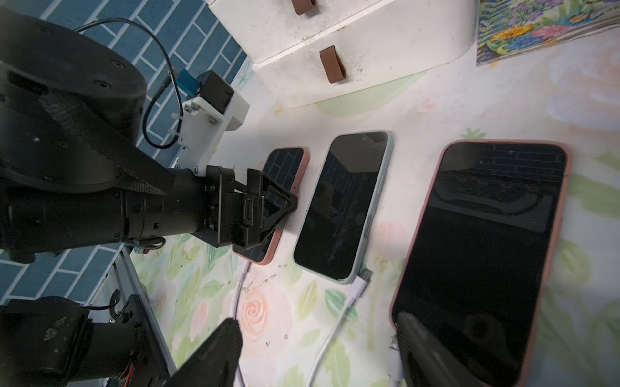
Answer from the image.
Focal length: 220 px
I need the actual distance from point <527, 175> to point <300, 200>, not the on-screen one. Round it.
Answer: 0.20 meters
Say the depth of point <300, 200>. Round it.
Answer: 0.27 meters
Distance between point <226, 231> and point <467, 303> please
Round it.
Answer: 0.19 meters
